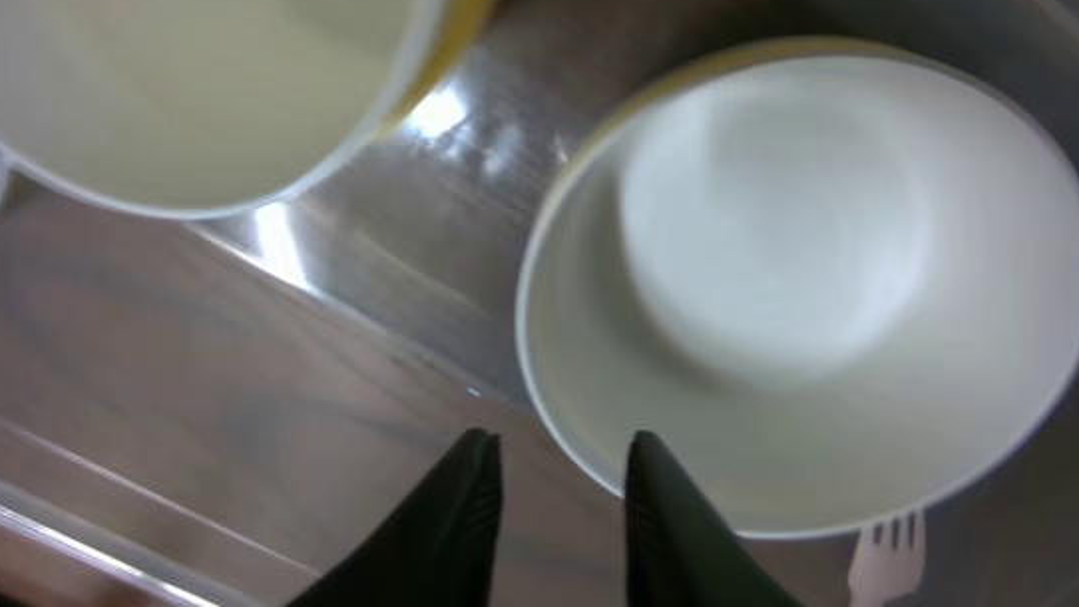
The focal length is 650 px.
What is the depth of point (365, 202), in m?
0.204
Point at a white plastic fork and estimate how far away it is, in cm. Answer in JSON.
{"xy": [886, 574], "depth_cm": 25.4}
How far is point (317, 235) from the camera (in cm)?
20.9
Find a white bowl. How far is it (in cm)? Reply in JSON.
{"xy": [837, 331], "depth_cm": 21.0}
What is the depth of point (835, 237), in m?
0.199
